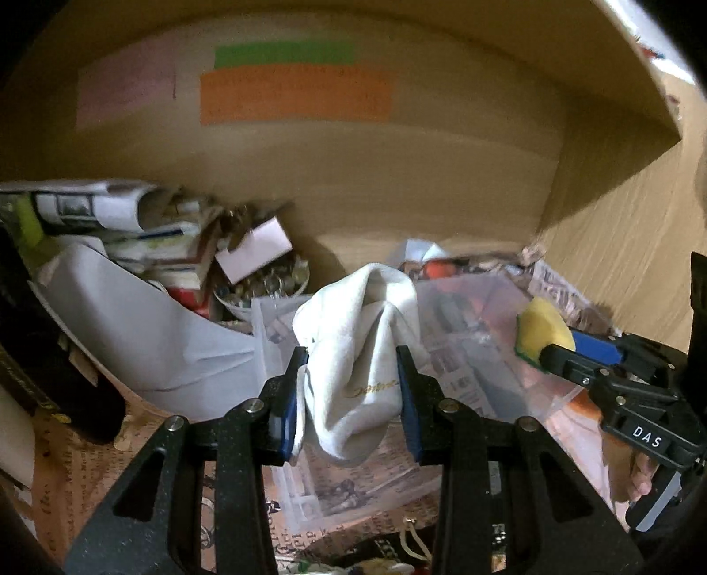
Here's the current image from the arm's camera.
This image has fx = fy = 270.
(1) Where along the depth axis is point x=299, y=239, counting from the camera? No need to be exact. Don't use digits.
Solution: thirty-three centimetres
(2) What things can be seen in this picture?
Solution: White cloth, clear plastic bin, yellow sponge-like item, black grippers, stacked papers, sticky notes
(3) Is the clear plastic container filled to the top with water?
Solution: No, it isn't.
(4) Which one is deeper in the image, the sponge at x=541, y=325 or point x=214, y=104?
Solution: point x=214, y=104
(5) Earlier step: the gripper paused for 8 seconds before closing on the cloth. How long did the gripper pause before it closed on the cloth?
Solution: It paused for 8 seconds.
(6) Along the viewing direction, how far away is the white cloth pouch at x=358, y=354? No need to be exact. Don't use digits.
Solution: eleven centimetres
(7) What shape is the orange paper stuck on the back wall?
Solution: It is a long horizontal rectangle.
